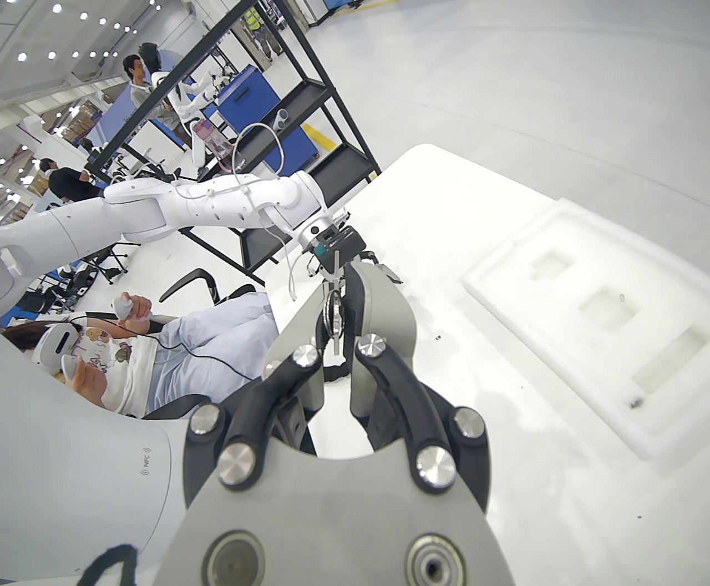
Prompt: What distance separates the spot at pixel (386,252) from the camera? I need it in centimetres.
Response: About 60.1 centimetres

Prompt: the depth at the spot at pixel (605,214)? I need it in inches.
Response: About 36.3 inches

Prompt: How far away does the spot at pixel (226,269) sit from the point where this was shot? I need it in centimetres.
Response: About 230.7 centimetres

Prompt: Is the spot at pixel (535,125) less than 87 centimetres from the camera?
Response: Nope

